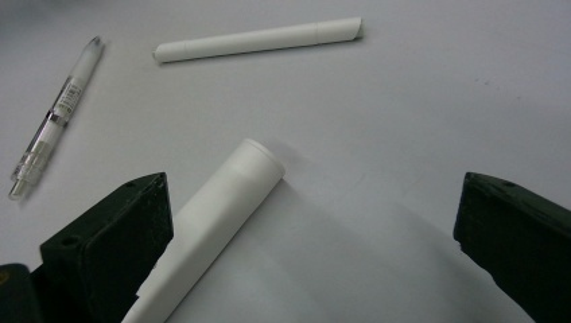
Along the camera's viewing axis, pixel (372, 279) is 10.9 cm out.
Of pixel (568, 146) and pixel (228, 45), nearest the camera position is pixel (568, 146).
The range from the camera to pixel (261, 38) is 18.7 cm.
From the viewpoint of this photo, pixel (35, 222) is 15.8 cm away.
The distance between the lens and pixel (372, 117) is 14.8 cm.
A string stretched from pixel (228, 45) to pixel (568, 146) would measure 18.5 cm.
